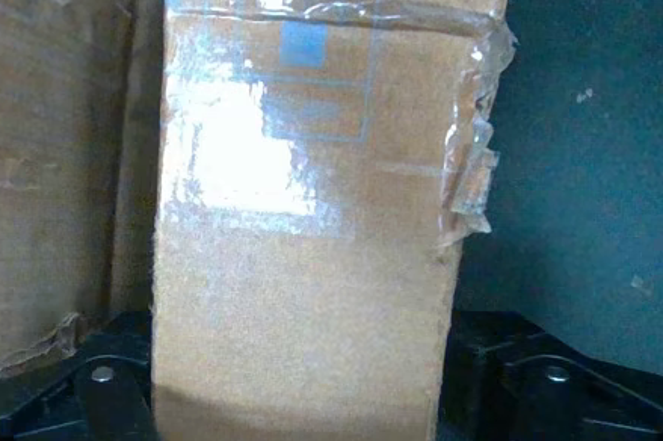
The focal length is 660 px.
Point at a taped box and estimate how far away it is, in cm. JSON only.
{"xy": [307, 278], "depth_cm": 11.9}
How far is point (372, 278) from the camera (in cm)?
11.8
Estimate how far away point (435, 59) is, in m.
0.11
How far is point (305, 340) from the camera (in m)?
0.12
